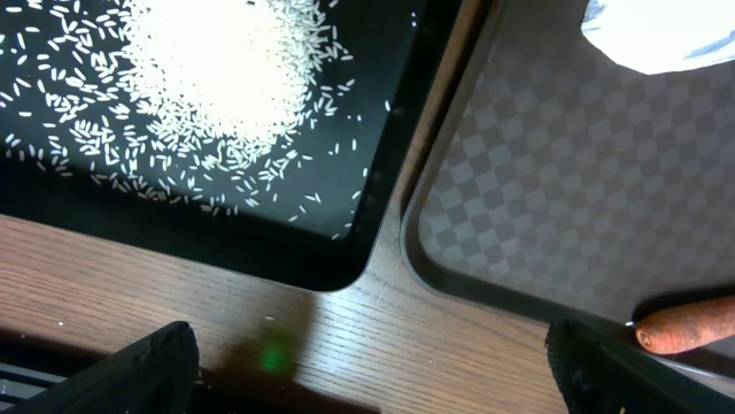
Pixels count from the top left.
(1) camera to the rice at (207, 79) distance pls
Answer in m.
Solution: 0.203 m
(2) Camera distance of point (207, 374) in m?
Solution: 0.274 m
(3) Tell me the distance from the camera to point (535, 328). Answer in m.
Solution: 0.275 m
(4) Range to point (671, 70) in m?
Solution: 0.215 m
(5) Does point (295, 38) fall at a range of less than 0.4 m from the camera?
Solution: Yep
(6) How far is the rice at (207, 79) located from point (535, 328) in m?
Solution: 0.275 m
